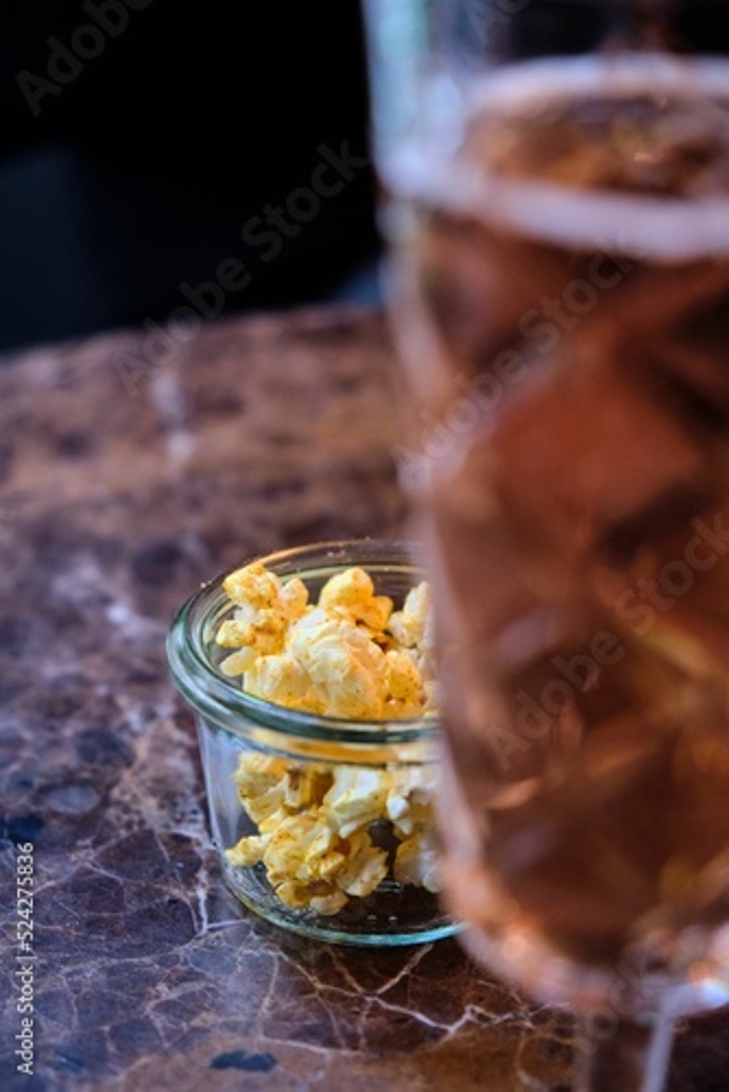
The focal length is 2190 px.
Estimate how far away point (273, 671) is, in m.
0.477
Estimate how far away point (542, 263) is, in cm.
34.2
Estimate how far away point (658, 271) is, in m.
0.340
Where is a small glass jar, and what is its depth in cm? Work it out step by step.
Pixel: (313, 772)
Edges: (260, 558), (369, 942)
Size in pixels = √((369 − 260)² + (942 − 558)²) = 399 px
Physical size ≈ 8.6 cm
Depth = focal length × physical size ÷ size in pixels = 2190 × 8.6 ÷ 399 = 47.2 cm
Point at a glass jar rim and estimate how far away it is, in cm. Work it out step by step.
Pixel: (263, 710)
Edges: (173, 680), (424, 577)
Size in pixels = √((424 − 173)² + (680 − 577)²) = 271 px
Physical size ≈ 6.0 cm
Depth = focal length × physical size ÷ size in pixels = 2190 × 6.0 ÷ 271 = 48.5 cm
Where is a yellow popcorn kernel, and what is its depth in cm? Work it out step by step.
Pixel: (302, 850)
Edges: (267, 865), (335, 835)
Size in pixels = √((335 − 267)² + (865 − 835)²) = 74 px
Physical size ≈ 1.6 cm
Depth = focal length × physical size ÷ size in pixels = 2190 × 1.6 ÷ 74 = 47.4 cm
